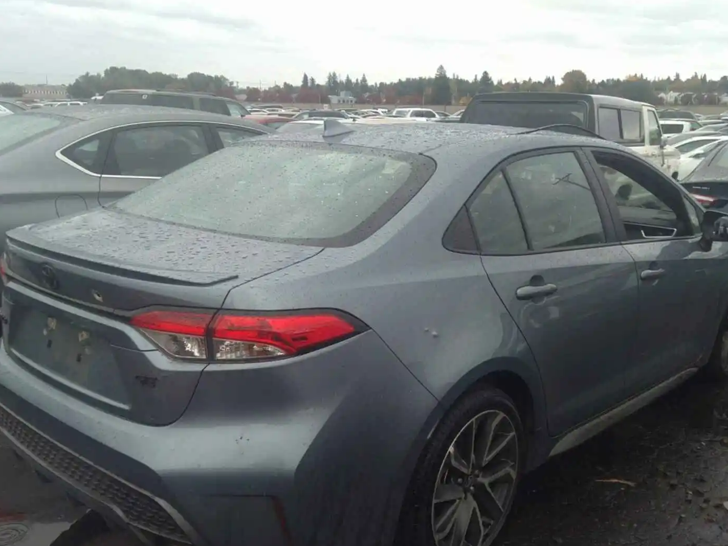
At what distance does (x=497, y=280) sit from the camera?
2.87 meters

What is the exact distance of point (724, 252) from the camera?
14.9ft

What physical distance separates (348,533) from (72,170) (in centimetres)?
364

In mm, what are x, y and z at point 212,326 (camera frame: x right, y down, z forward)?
(-442, 157, 2262)

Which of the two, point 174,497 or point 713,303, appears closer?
point 174,497

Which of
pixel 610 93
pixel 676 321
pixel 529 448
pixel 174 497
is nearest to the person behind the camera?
pixel 174 497

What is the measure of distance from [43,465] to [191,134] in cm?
371

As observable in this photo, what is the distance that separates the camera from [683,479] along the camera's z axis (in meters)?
3.69

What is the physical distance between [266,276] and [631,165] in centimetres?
245

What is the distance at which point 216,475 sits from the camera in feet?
7.32

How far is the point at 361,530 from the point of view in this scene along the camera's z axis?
2.46 metres

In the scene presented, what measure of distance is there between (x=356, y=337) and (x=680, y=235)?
258 cm

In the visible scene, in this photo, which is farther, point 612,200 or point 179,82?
point 179,82

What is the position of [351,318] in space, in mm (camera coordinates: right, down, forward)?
(-40, 140, 2391)

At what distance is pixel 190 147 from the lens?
5.94 metres

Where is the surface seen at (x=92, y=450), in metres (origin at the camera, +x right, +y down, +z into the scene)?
(-0.86, 0.56, 2.44)

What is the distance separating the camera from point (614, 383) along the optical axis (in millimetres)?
3558

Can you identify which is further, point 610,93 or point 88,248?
point 610,93

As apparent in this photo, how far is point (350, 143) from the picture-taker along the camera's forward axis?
3427mm

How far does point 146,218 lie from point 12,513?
1414 mm

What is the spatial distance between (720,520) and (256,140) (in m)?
2.73

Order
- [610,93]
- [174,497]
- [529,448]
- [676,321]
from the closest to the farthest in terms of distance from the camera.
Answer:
1. [174,497]
2. [529,448]
3. [676,321]
4. [610,93]

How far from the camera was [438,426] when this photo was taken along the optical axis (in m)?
2.61
